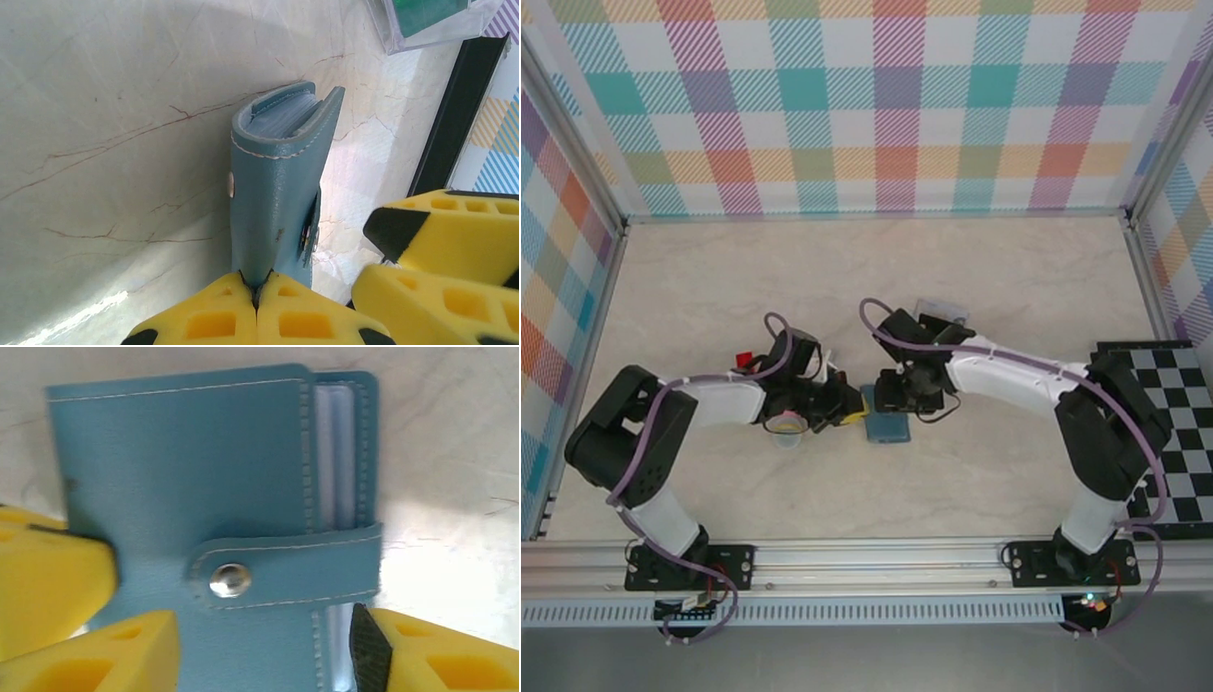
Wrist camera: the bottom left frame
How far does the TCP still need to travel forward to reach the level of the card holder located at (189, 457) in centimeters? 2.9
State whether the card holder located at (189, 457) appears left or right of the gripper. left
